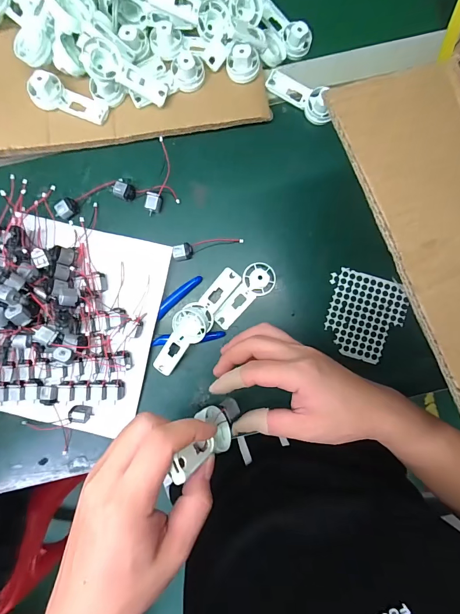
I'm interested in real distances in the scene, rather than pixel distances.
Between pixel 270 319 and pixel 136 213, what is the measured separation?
21.6 cm

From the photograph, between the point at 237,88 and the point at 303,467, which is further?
the point at 303,467

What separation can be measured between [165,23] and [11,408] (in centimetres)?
49.2

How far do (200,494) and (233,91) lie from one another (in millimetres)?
439

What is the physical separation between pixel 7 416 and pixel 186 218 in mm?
328

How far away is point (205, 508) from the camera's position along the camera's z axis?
0.243 meters

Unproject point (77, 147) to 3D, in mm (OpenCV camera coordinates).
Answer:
(-188, -196, 411)

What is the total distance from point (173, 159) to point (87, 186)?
0.116 metres

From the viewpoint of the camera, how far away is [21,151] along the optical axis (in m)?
0.397

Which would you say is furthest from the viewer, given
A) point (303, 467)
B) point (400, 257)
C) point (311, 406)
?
point (303, 467)

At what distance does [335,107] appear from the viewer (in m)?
0.214

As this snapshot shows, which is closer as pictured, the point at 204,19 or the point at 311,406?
the point at 311,406

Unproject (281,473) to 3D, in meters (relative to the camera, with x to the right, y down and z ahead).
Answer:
(0.072, 0.234, 0.468)

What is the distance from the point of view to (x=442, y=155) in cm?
23.2

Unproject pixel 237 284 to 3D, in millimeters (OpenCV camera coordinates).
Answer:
(10, -27, 409)

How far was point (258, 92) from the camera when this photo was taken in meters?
0.414

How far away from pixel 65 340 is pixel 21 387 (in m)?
0.084

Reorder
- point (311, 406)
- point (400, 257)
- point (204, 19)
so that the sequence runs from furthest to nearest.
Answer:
point (204, 19) → point (311, 406) → point (400, 257)

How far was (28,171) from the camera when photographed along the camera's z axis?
41.8cm

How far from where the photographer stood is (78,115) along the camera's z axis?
0.405 metres

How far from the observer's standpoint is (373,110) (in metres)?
0.222

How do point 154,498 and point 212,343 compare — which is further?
point 212,343

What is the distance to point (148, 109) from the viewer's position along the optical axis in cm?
40.5
